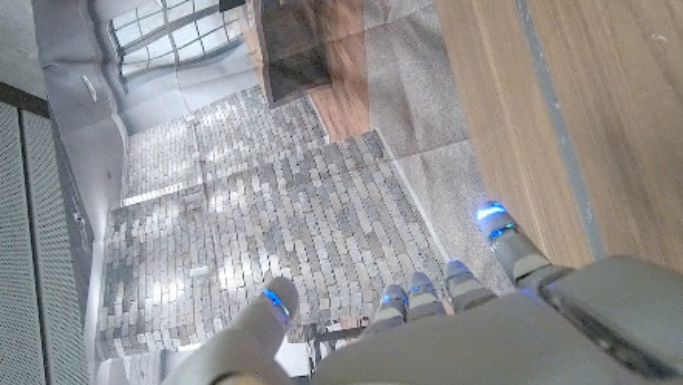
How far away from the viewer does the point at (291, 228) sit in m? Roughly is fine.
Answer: 0.62 m.
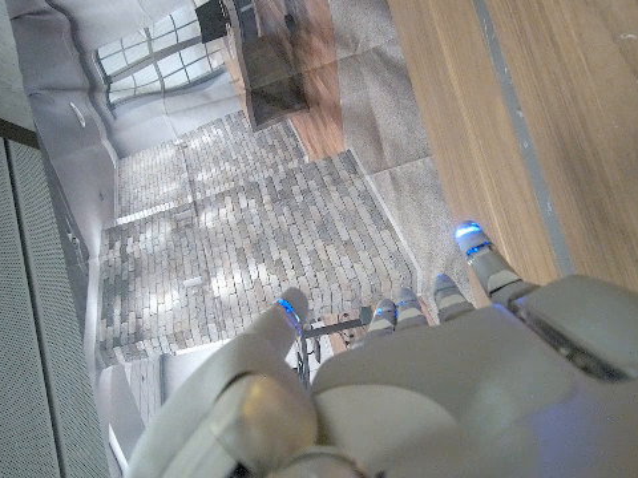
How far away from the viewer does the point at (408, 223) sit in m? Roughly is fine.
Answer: 0.55 m.
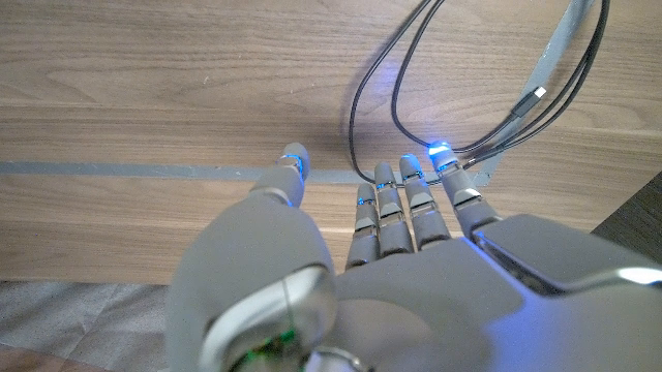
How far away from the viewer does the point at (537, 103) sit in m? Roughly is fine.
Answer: 0.24 m.
